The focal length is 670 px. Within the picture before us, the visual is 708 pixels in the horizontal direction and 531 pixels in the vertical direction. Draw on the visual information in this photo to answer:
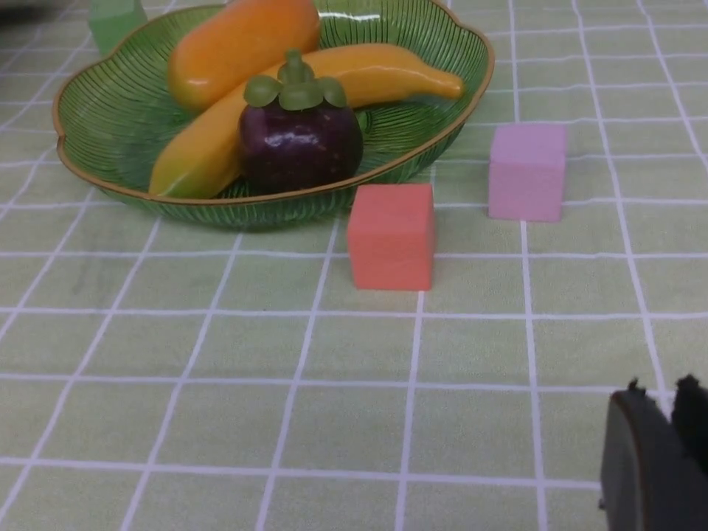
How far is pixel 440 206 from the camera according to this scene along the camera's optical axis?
337mm

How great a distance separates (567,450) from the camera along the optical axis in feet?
0.76

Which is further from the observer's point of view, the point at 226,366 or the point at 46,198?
the point at 46,198

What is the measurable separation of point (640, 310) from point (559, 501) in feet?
0.31

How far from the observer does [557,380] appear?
25.1cm

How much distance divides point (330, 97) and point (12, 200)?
199 millimetres

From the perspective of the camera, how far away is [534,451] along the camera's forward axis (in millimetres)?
232

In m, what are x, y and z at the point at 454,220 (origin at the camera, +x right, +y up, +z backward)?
(0.050, 0.022, -0.327)

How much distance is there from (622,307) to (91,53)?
1.432 feet

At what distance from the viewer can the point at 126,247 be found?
0.35 m

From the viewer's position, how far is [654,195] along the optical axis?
321 mm

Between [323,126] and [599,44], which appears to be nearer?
[323,126]

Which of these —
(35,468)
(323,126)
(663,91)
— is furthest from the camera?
(663,91)

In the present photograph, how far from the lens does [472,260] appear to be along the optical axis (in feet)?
1.00

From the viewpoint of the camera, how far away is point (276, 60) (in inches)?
15.58

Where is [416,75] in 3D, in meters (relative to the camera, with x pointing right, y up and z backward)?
(0.035, 0.108, -0.380)

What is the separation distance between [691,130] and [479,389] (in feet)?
0.68

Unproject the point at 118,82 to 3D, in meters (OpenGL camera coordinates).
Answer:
(-0.136, 0.106, -0.401)

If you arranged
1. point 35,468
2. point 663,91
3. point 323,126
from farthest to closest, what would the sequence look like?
point 663,91, point 323,126, point 35,468

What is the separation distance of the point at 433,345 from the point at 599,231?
0.10 meters

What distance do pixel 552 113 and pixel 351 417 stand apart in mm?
229

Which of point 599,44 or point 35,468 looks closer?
point 35,468

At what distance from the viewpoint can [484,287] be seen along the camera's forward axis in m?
0.29
